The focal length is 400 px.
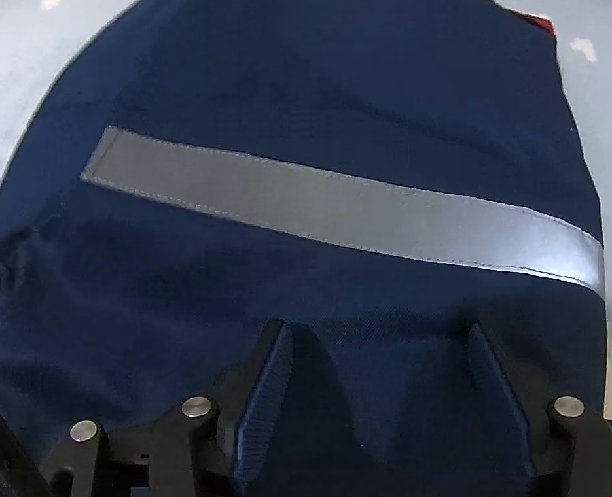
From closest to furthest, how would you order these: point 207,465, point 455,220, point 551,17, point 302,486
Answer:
1. point 207,465
2. point 302,486
3. point 455,220
4. point 551,17

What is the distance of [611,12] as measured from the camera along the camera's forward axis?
0.907 ft

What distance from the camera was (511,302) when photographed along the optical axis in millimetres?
117

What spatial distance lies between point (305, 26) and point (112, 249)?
0.13 m

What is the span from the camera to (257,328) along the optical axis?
5.07 inches

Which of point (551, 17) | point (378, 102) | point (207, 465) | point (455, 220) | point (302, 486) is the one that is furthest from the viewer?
point (551, 17)

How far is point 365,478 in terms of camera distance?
10.6cm

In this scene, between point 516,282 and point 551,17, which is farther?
point 551,17

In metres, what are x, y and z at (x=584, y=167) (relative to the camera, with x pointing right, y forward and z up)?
(0.123, 0.146, 0.035)

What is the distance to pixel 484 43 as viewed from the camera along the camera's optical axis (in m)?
0.17

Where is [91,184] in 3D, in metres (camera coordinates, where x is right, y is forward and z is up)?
(-0.085, 0.141, 0.023)

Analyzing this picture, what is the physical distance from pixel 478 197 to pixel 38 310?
173 millimetres

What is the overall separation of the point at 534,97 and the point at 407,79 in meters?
0.06

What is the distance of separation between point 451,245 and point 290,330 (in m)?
0.06

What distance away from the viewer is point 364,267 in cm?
12.7

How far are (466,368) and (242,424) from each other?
7.3 centimetres

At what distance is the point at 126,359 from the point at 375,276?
3.58 inches

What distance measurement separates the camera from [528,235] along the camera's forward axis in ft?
0.41

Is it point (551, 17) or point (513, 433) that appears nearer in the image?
point (513, 433)

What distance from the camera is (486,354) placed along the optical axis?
94mm

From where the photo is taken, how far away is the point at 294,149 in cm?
14.5

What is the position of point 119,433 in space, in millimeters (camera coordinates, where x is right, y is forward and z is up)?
(-44, 78, -42)

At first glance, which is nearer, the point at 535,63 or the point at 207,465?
the point at 207,465
